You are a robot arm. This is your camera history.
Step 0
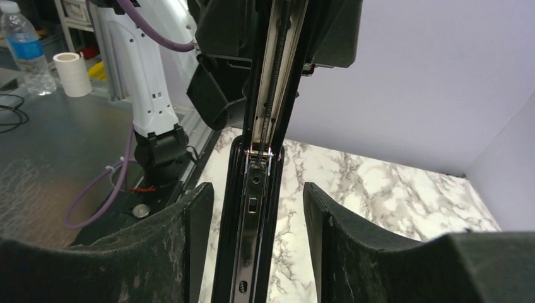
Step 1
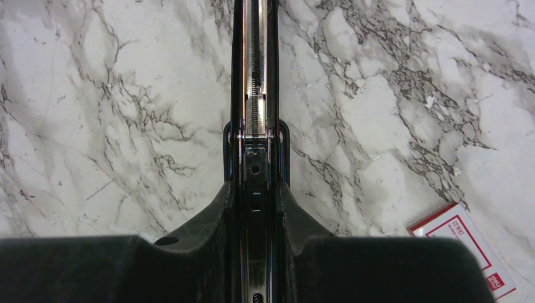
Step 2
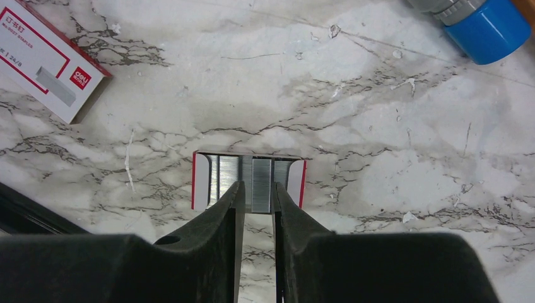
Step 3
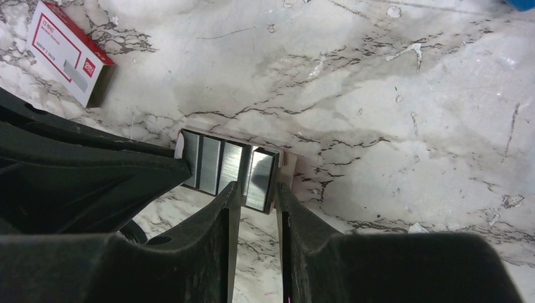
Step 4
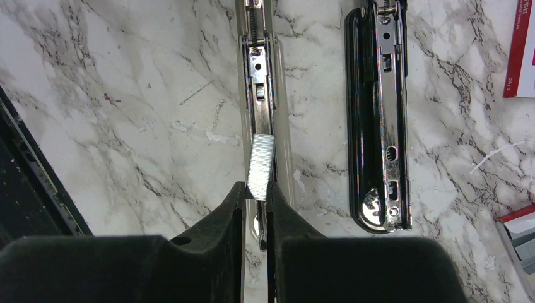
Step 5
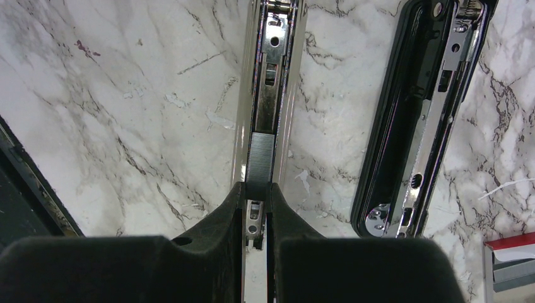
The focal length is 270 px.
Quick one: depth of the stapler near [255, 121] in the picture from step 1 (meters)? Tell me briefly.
About 0.131m from the camera.
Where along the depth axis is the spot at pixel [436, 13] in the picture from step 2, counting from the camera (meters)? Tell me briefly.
About 0.146m from the camera.
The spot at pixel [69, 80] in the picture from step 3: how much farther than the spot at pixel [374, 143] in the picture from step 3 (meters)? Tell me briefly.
Something like 0.054m.
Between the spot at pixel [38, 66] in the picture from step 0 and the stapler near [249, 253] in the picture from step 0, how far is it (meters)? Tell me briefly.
Close to 0.841m.
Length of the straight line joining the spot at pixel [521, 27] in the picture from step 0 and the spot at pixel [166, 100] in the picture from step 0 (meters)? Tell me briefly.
They're about 0.721m apart.
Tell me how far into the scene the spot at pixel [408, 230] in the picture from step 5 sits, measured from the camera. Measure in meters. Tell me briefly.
Roughly 0.166m.
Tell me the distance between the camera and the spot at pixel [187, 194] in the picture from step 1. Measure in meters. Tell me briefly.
Maybe 0.218m.
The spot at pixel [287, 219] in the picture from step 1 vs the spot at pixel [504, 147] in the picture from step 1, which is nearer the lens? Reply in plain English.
Looks like the spot at pixel [287, 219] in the picture from step 1.
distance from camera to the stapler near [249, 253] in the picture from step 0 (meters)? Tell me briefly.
Roughly 0.145m from the viewpoint.
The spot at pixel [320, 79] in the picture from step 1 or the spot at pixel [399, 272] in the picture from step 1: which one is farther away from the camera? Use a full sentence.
The spot at pixel [320, 79] in the picture from step 1 is deeper.
